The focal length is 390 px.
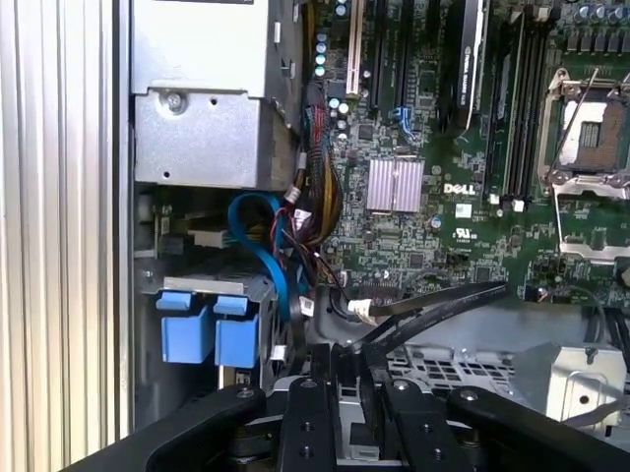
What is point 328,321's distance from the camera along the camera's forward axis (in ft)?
1.177

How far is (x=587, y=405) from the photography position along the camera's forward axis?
258mm

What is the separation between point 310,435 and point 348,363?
6.6 centimetres

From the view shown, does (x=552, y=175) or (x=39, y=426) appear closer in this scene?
(x=39, y=426)

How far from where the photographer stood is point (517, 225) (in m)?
0.326

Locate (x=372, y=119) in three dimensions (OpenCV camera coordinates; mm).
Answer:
(47, -100, 322)

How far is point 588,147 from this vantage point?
1.027 ft

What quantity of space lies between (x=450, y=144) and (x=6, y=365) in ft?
1.093

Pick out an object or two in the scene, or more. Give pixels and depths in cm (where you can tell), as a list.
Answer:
- blue cable (271, 263)
- motherboard (424, 225): 33.1 cm
- black flat wire (452, 304)
- perforated cage (442, 358): 35.5 cm

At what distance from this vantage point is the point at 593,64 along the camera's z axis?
305mm

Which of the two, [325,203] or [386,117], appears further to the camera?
[386,117]

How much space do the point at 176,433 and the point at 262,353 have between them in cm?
13.2

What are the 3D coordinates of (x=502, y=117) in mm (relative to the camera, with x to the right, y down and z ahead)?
(144, -95, 298)

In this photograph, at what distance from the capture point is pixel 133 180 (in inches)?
7.72

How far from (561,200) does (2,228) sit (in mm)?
385

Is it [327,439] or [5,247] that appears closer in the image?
[327,439]

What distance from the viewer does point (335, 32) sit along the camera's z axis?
31.0cm

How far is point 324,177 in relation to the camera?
0.836ft
